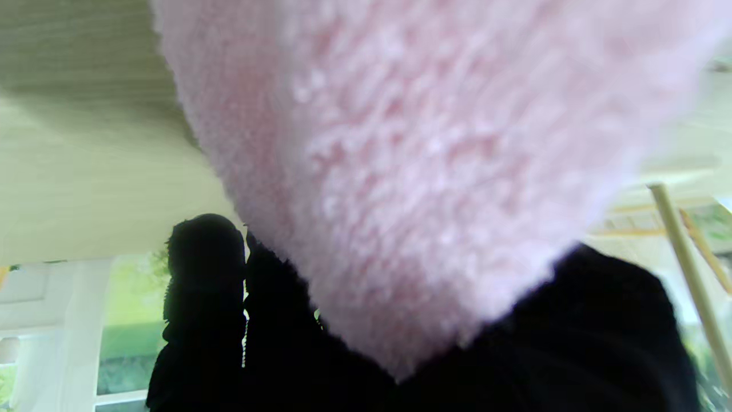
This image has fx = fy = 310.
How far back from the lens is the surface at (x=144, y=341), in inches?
18.7in
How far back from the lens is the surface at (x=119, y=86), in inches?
5.8in
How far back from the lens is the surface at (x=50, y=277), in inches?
19.6in
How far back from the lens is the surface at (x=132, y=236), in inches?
14.5in
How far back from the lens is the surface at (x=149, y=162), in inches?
8.7in
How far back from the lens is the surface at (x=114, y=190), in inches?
10.0in
